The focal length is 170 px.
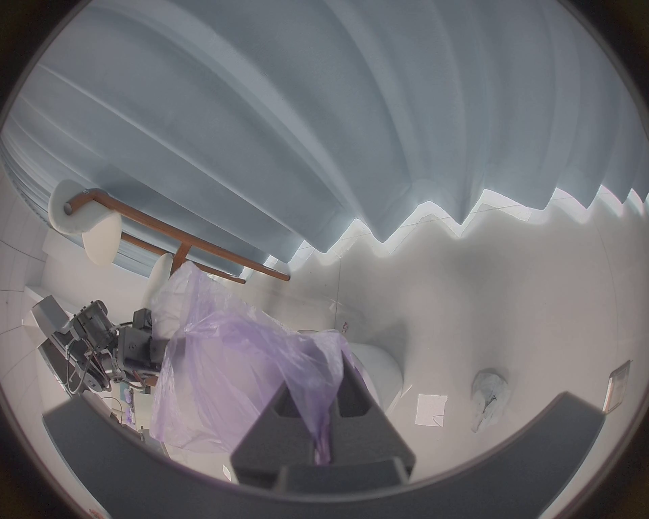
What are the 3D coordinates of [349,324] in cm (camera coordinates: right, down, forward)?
(6.8, 17.1, 44.7)

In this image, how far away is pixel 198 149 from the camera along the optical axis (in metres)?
0.264

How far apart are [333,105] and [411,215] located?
354 mm

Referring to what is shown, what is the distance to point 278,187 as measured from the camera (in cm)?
38.4

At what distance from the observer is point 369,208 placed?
1.321 ft

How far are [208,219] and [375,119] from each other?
48.5cm

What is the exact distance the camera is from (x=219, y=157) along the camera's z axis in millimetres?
295

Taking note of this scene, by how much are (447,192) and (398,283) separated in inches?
9.77

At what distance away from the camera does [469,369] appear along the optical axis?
0.848ft

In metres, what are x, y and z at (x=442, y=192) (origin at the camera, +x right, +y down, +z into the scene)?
(0.273, -0.156, 0.338)

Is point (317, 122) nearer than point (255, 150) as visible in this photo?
Yes

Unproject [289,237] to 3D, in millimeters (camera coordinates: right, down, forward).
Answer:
(-122, -82, 609)

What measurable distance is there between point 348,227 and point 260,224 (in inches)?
11.27

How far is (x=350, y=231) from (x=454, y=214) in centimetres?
30.9

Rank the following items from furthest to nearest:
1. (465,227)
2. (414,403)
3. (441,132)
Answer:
(465,227), (414,403), (441,132)

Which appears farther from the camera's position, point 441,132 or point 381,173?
point 381,173

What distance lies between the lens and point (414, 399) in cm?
29.6

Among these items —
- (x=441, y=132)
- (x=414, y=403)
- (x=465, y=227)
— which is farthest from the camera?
(x=465, y=227)

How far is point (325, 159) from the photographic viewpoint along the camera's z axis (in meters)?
0.290

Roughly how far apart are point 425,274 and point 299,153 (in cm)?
40.2

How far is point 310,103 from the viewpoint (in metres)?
0.212

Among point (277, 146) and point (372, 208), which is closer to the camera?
point (277, 146)

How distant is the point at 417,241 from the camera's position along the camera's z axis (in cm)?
42.6
